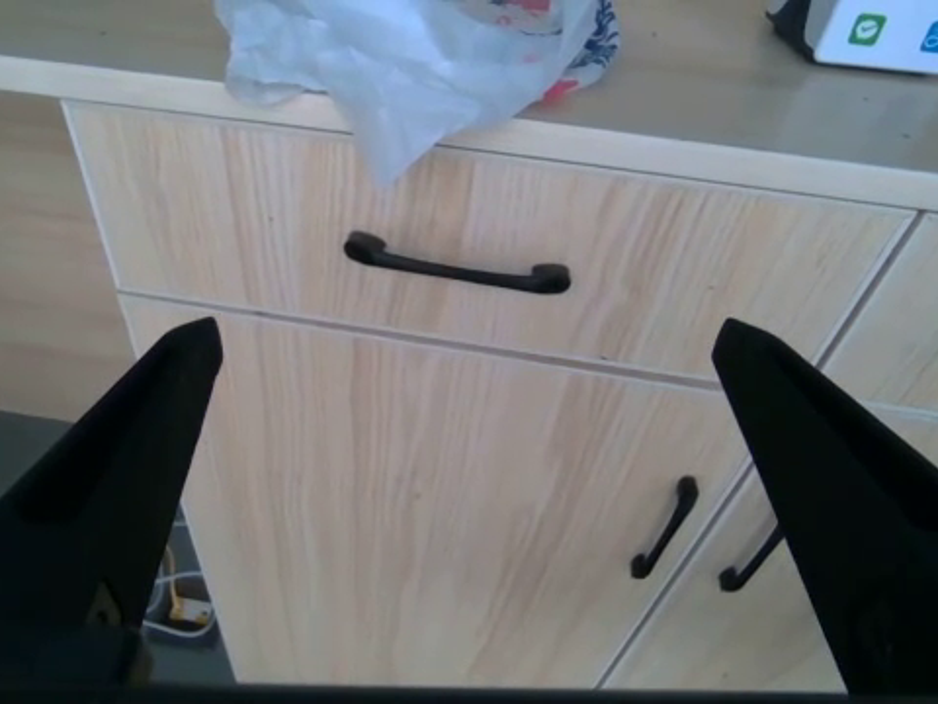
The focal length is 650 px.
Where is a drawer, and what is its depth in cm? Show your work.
Pixel: (233, 204)
Edges: (94, 196), (853, 301)
Size in the image = sqrt((853 - 94)**2 + (301 - 196)**2) = 766 px
True size ~ 43.1 cm
Depth = focal length * true size / size in the image = 650 * 43.1 / 766 = 36.6 cm
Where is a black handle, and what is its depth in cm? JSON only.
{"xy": [546, 282], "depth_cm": 35.4}
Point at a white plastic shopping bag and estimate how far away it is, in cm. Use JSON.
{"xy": [432, 67], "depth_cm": 27.4}
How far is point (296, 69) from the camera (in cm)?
28.3
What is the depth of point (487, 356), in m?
0.411
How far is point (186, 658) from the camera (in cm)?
102.2
